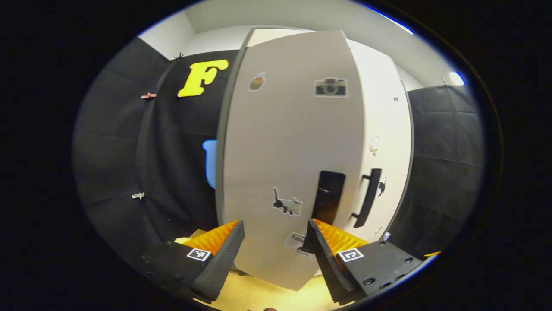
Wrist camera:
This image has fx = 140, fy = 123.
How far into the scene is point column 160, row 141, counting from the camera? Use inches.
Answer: 24 in from the camera.
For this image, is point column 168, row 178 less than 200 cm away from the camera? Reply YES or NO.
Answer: YES
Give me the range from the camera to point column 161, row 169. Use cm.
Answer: It's 62 cm away.
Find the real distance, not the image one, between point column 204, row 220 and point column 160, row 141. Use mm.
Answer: 597 mm
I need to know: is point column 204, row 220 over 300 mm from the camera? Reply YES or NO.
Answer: YES
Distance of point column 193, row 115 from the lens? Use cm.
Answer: The depth is 64 cm.
